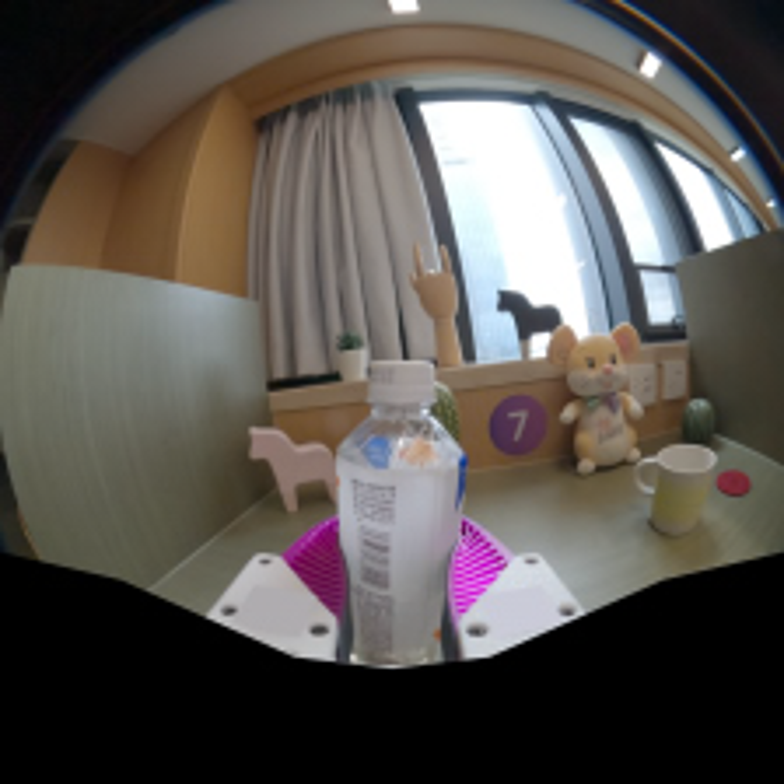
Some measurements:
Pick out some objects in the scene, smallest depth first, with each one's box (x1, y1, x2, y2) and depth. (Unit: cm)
- plush mouse toy: [546, 322, 644, 476]; 41.9 cm
- green cactus: [430, 382, 458, 441]; 47.8 cm
- pink horse figurine: [248, 427, 336, 511]; 48.1 cm
- purple round sign: [490, 396, 546, 455]; 54.0 cm
- black horse figurine: [497, 290, 564, 360]; 58.0 cm
- small potted plant: [336, 332, 368, 382]; 59.3 cm
- green cactus: [336, 332, 364, 350]; 60.0 cm
- wooden hand model: [410, 245, 462, 368]; 62.8 cm
- gray curtain: [248, 84, 438, 378]; 84.6 cm

